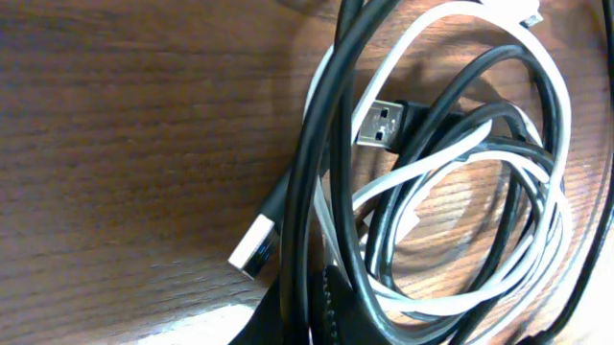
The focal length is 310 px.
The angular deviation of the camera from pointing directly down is 29 degrees.
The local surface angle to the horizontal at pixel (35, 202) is 0 degrees.
